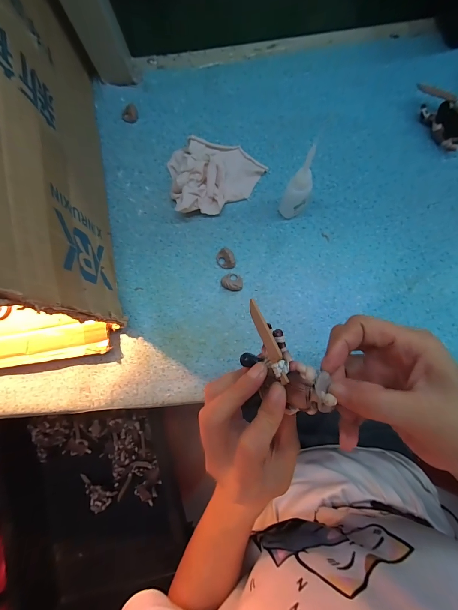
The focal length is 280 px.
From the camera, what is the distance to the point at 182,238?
0.321 meters

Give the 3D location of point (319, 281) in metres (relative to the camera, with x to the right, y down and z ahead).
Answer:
(0.100, -0.027, 0.306)

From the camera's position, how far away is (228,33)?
2.085ft

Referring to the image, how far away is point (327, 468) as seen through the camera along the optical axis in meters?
0.395

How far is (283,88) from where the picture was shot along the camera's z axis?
338 millimetres

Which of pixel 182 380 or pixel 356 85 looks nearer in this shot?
pixel 182 380

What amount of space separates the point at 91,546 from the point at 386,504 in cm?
58.4

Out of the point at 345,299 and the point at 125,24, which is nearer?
the point at 345,299

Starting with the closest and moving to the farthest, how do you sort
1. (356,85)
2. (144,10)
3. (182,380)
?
1. (182,380)
2. (356,85)
3. (144,10)

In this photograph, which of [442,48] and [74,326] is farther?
[442,48]

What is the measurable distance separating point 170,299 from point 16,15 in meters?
0.256

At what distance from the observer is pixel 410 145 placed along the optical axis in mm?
321

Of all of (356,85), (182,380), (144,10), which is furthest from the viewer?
(144,10)

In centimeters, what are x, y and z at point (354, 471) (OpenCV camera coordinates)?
(17.4, 23.1, 38.7)

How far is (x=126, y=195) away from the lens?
13.05 inches

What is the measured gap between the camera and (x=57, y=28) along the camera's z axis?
0.919 feet

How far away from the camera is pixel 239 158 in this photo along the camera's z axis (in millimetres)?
324

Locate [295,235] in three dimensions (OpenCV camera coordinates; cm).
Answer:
(7.6, -7.9, 31.5)

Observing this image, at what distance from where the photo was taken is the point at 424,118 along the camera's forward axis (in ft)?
1.027

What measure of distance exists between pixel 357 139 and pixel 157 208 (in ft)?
0.826

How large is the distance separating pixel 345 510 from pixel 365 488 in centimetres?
7.3

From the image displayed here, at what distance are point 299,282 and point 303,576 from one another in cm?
25.2
